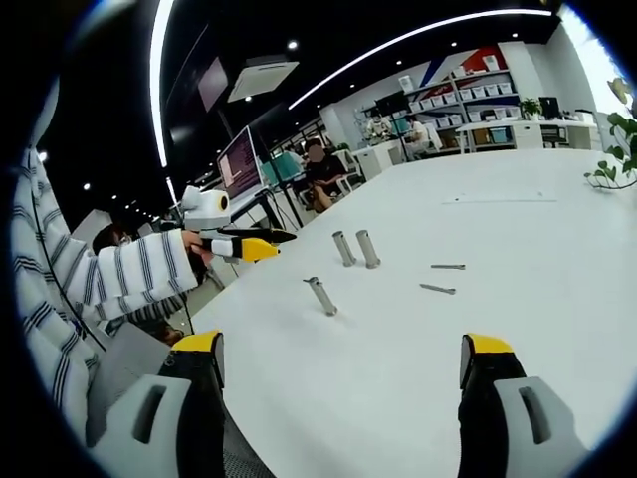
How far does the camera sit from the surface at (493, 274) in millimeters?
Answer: 213mm
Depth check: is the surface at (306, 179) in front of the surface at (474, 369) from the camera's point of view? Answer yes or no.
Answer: No
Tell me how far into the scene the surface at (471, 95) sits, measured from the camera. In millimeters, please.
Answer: 3061mm
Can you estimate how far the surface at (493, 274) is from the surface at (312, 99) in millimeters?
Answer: 6283mm
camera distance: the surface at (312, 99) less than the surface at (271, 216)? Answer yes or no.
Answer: No
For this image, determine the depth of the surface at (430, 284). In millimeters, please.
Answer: 258mm
